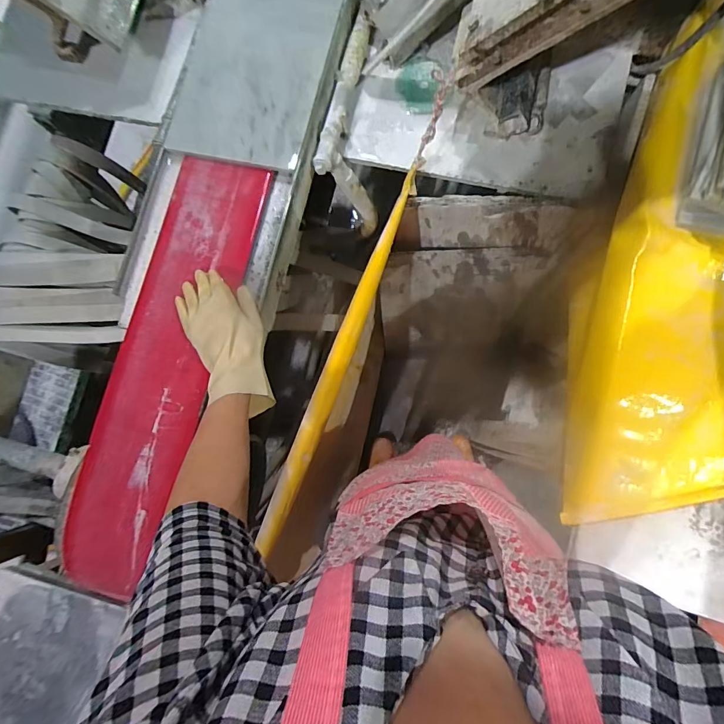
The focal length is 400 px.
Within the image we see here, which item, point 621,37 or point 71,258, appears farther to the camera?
point 71,258

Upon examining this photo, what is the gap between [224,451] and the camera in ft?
1.382

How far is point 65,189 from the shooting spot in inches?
39.68

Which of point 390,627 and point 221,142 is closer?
point 390,627

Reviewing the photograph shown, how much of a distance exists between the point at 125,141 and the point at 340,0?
0.795 meters

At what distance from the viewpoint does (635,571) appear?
0.456 metres

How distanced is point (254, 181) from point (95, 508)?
0.490 meters

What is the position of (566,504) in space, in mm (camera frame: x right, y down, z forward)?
(254, 176, 499)

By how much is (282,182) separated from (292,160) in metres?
0.034

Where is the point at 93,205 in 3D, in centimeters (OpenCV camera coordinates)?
(-73.4, -42.6, 110.6)

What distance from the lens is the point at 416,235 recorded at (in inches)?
27.86

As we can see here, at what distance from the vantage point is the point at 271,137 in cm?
58.4

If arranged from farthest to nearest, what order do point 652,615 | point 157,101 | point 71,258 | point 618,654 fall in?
point 71,258
point 157,101
point 652,615
point 618,654

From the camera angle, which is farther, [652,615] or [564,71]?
[564,71]

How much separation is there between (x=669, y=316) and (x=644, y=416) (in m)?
0.131

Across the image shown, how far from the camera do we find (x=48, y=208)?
39.69 inches

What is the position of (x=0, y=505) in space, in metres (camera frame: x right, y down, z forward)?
(-0.758, 0.301, 0.848)

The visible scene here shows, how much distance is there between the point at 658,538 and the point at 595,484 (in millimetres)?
86

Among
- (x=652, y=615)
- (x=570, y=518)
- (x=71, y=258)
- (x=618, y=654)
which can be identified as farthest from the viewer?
(x=71, y=258)

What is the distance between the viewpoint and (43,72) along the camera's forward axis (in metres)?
0.754

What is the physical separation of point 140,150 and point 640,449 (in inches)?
53.93

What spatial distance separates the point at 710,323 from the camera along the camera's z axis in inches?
19.29

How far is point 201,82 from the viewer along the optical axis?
0.610m
